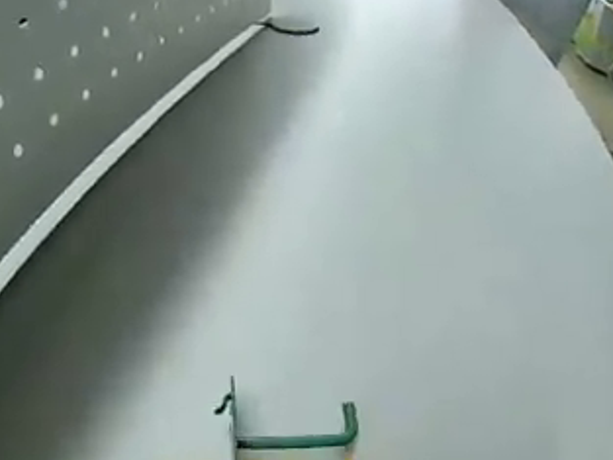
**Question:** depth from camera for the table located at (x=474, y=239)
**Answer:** It's about 20.4 cm away.

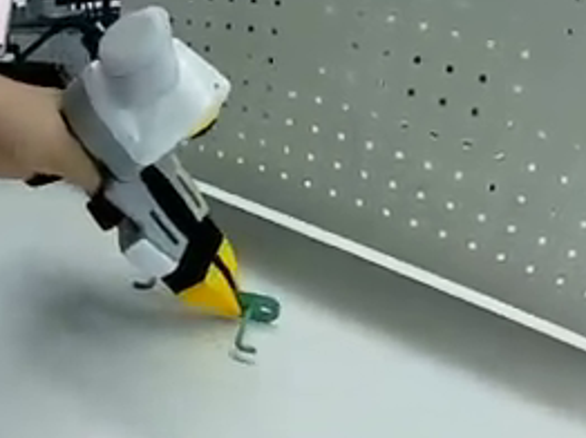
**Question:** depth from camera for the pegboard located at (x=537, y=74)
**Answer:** It's about 28.3 cm away.

